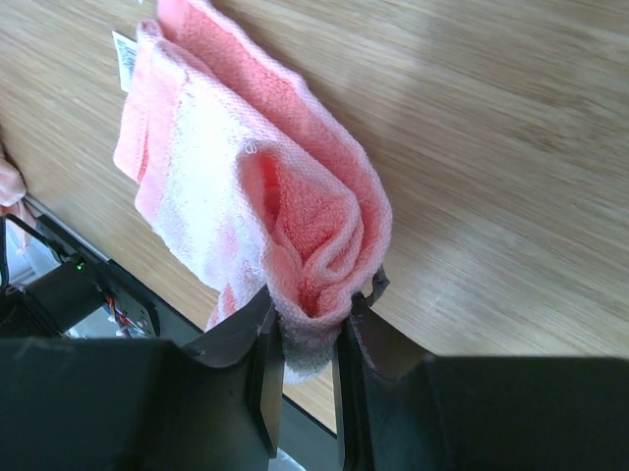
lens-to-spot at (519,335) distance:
14.4 cm
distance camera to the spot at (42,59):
24.4 cm
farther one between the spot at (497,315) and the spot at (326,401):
the spot at (326,401)
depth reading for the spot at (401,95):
12.0 cm
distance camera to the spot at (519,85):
10.0 cm
